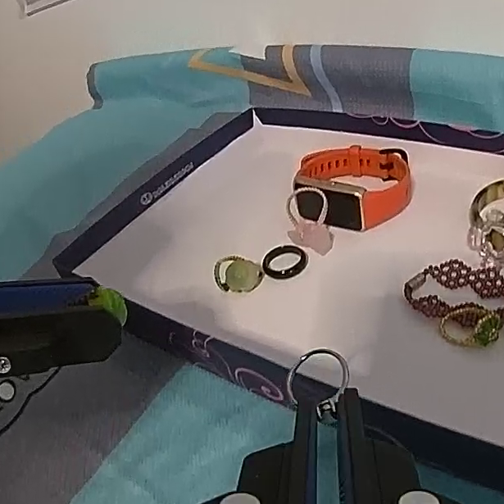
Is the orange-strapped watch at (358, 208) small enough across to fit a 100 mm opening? yes
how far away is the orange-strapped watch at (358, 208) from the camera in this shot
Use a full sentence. The orange-strapped watch at (358, 208) has a depth from the camera of 252 mm.
